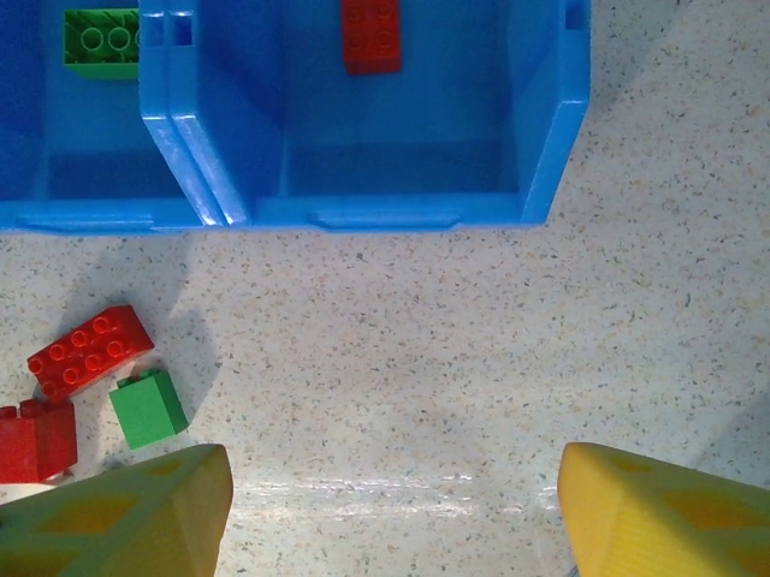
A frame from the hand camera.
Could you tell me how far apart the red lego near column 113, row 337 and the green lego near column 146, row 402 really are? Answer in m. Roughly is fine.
Approximately 0.04 metres.
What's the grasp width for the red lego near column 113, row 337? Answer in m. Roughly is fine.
Approximately 0.03 metres.
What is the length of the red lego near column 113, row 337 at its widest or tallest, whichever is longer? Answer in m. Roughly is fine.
Approximately 0.07 metres.
